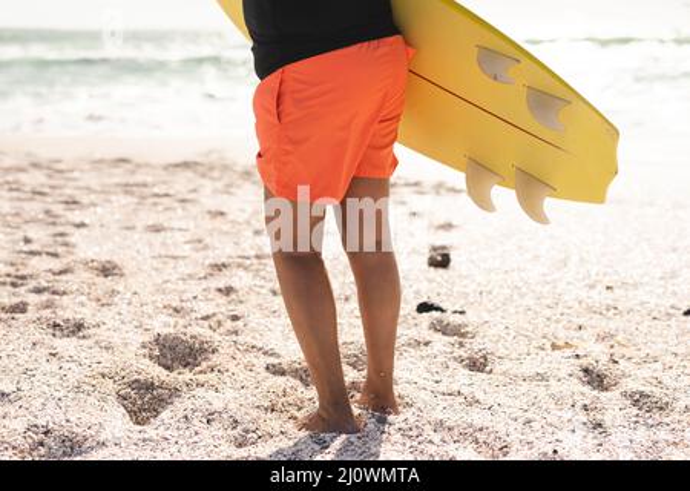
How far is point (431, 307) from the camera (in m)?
2.963
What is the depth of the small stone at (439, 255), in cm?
355.1
